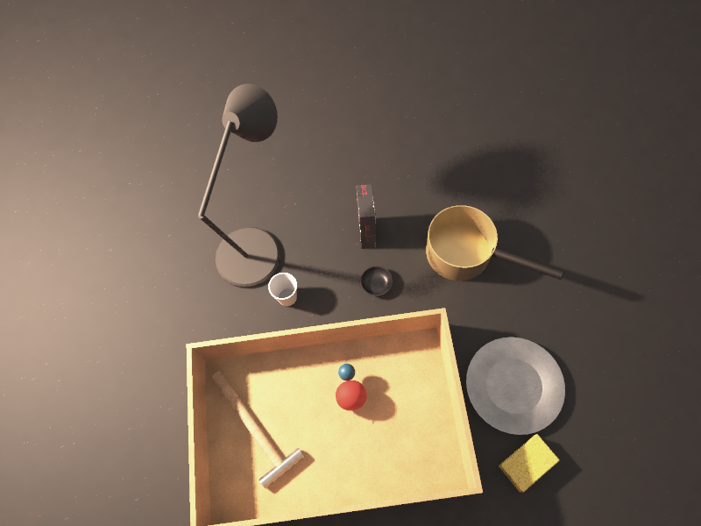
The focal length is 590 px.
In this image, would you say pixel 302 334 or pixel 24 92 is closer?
pixel 302 334

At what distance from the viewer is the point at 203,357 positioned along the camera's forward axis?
4.710 ft

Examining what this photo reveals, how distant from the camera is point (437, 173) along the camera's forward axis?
1641 mm

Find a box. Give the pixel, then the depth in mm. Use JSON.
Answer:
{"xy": [366, 216], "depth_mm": 1396}

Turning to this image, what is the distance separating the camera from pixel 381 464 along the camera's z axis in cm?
134.9

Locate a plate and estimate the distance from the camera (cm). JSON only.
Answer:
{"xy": [515, 386], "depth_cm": 140.2}

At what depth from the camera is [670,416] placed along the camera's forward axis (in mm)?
1363

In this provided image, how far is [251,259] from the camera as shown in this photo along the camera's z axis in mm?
1545

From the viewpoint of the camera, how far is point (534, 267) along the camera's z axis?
1.402m

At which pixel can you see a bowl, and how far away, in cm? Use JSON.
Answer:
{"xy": [376, 280], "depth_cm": 152.2}

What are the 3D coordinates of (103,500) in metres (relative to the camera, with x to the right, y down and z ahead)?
(-0.561, 0.539, 1.349)

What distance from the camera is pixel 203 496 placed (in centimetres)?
129.0

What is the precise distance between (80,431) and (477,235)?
1097 mm

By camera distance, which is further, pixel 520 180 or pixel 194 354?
pixel 520 180

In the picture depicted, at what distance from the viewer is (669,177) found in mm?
1603

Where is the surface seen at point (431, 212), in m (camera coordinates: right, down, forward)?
(0.218, -0.136, 1.595)

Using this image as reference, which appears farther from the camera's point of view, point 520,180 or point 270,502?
point 520,180

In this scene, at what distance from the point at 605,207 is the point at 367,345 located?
738 millimetres

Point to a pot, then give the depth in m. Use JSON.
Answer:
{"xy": [470, 245], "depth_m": 1.548}

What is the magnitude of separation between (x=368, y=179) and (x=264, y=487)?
32.94 inches

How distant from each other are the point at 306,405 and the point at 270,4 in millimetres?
1283
